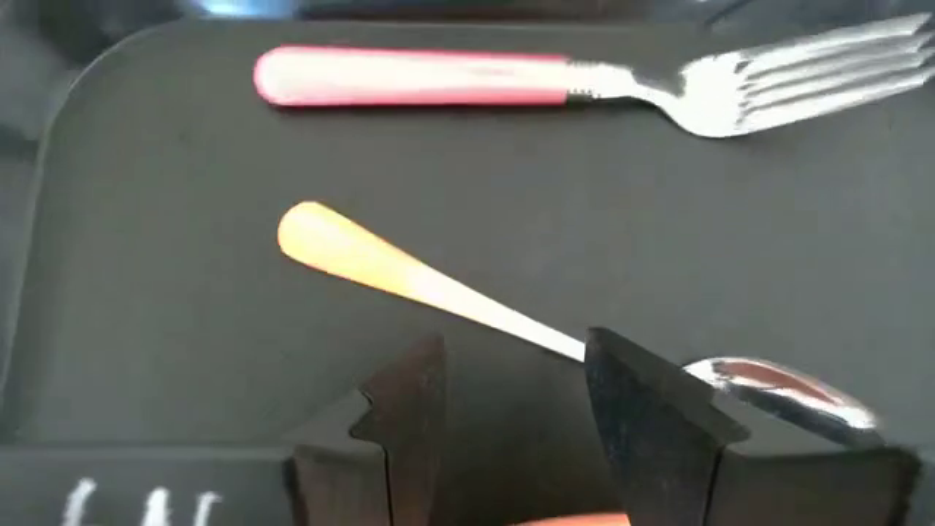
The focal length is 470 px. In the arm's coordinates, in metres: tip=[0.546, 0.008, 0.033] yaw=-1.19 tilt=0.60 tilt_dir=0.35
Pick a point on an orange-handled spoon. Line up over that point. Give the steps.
Orange-handled spoon: at (395, 271)
Going straight down, the gripper lands at: (503, 351)
Error right in the image: about -0.032 m
Error up in the image: about 0.022 m
Image right, in the arm's axes = (cos(yaw), sin(yaw)) = (cos(-1.19), sin(-1.19)) = (0.372, -0.928)
Image up, in the arm's axes = (-sin(yaw), cos(yaw)) = (0.928, 0.372)
Move = error right * image right + error up * image up = -0.032 * (0.372, -0.928) + 0.022 * (0.928, 0.372) = (0.009, 0.038) m
Target = tip + move = (0.546, 0.008) + (0.009, 0.038) = (0.555, 0.046) m
Length of the move = sqrt(0.009^2 + 0.038^2) = 0.039 m
Lined up before the move (within 0.02 m)? 0.039 >= 0.02, so no
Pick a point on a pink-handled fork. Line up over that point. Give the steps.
Pink-handled fork: at (437, 76)
Going straight down, the gripper lands at: (503, 351)
Error right in the image: about -0.021 m
Error up in the image: about 0.083 m
Image right, in the arm's axes = (cos(yaw), sin(yaw)) = (cos(-1.19), sin(-1.19)) = (0.372, -0.928)
Image up, in the arm's axes = (-sin(yaw), cos(yaw)) = (0.928, 0.372)
Move = error right * image right + error up * image up = -0.021 * (0.372, -0.928) + 0.083 * (0.928, 0.372) = (0.069, 0.050) m
Target = tip + move = (0.546, 0.008) + (0.069, 0.050) = (0.615, 0.058) m
Length of the move = sqrt(0.069^2 + 0.050^2) = 0.085 m
Lined up before the move (within 0.02 m)? 0.085 >= 0.02, so no
